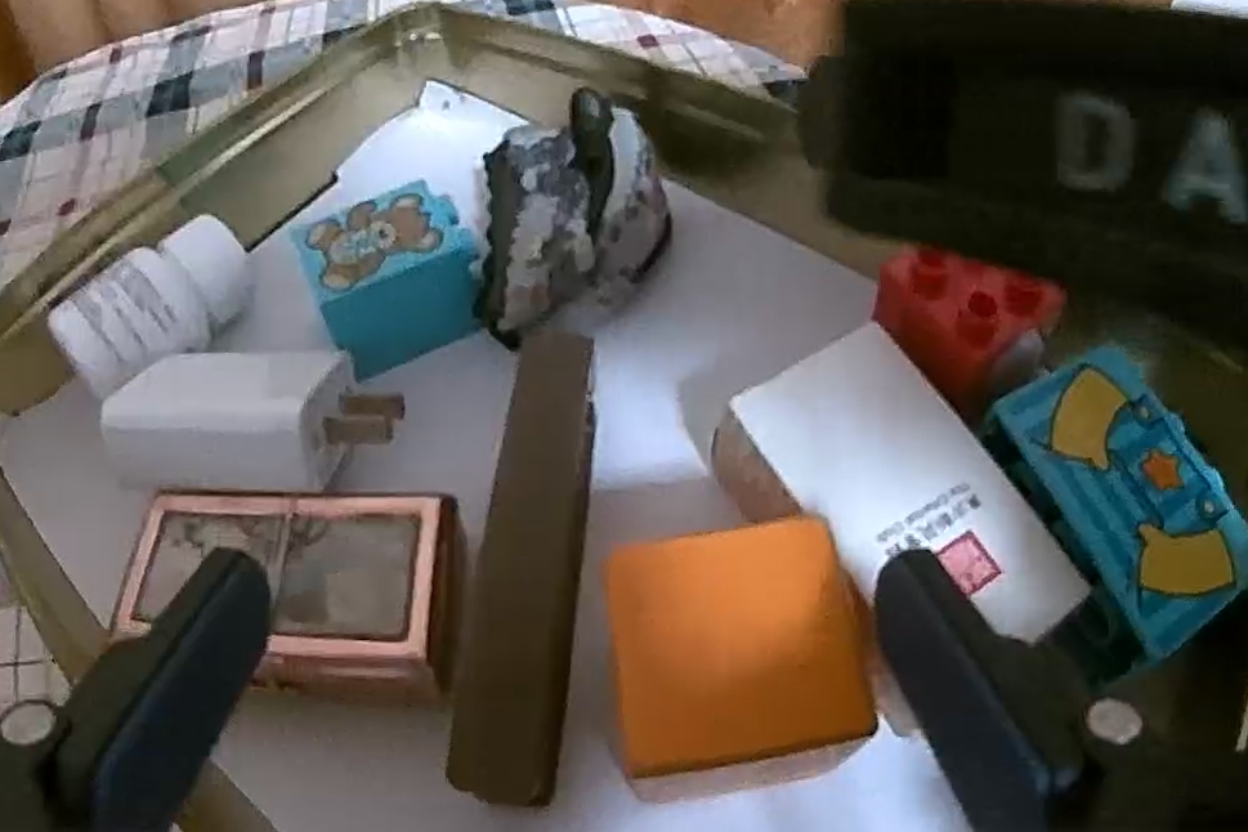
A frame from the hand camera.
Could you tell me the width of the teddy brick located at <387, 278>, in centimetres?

4 centimetres

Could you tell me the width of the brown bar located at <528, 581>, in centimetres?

2 centimetres

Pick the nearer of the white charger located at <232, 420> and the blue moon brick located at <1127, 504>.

the blue moon brick

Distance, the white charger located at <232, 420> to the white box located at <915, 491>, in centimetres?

14 centimetres

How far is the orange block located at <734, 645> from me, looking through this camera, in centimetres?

11 centimetres

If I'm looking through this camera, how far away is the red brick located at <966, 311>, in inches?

6 inches

